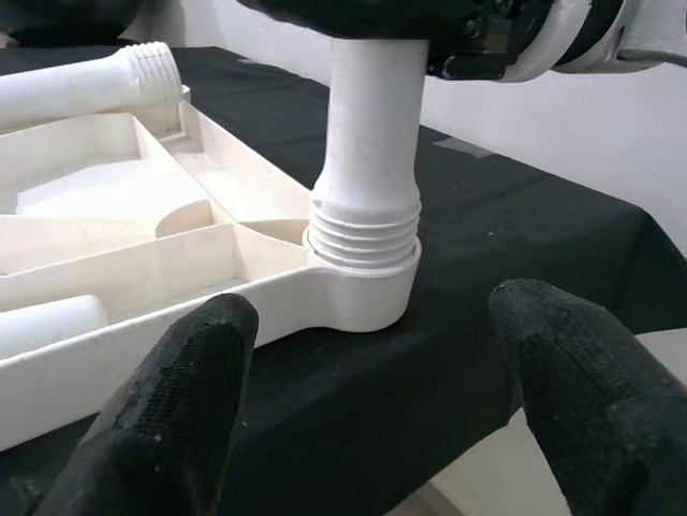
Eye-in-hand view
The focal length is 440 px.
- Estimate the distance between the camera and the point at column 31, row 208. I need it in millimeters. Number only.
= 328
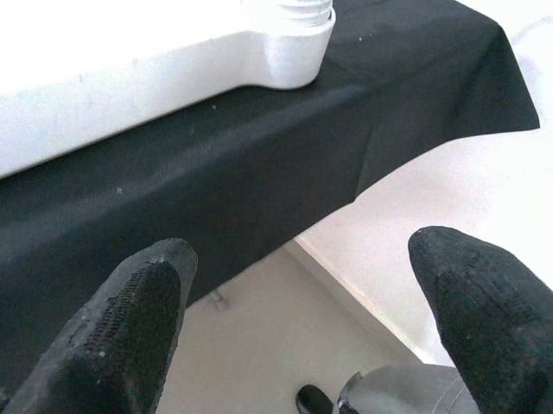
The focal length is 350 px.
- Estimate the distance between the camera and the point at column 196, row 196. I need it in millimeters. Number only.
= 187
